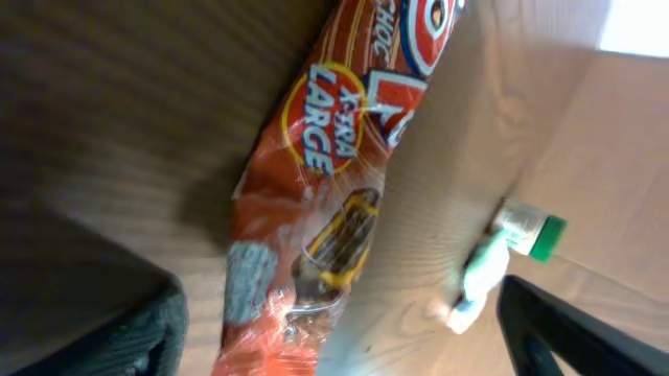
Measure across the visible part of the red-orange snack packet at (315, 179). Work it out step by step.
Actual size ~ 3.9 cm
Opposite edges: (252, 155), (380, 204)
Size in pixels = sqrt((380 - 252)**2 + (204 - 155)**2) = 137 px
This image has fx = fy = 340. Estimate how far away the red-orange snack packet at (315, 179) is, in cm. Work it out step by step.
Distance = focal length * actual size / size in pixels = 340 * 3.9 / 137 = 9.7 cm
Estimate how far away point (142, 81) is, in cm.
6.8
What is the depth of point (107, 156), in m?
0.07
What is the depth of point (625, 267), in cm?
58.7
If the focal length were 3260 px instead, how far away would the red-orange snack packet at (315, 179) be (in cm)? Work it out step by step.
Distance = focal length * actual size / size in pixels = 3260 * 3.9 / 137 = 92.8 cm
